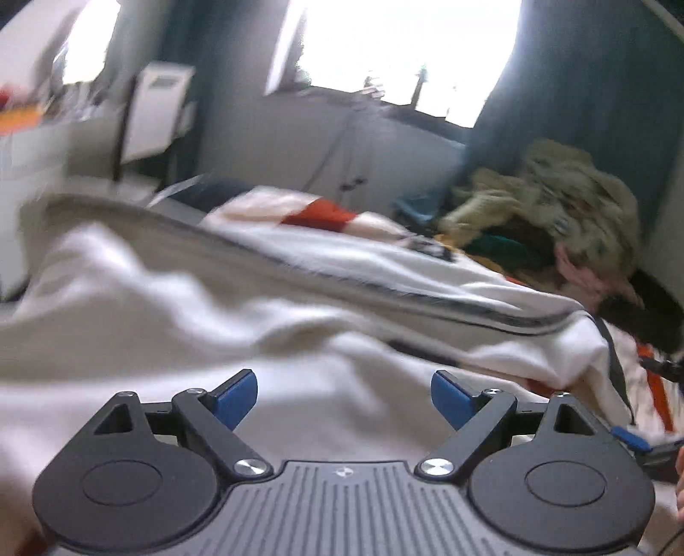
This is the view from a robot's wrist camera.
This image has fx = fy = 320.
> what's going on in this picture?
a gripper with black and blue fingers is in front of a messy bed with rumpled covers and a heap of fabric, with a bright window behind it.
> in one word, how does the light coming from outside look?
bright
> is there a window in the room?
yes, there is
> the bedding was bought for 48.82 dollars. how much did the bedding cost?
48.82 dollars
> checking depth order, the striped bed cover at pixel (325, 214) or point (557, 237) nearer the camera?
striped bed cover at pixel (325, 214)
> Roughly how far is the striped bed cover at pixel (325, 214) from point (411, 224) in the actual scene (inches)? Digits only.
35.7
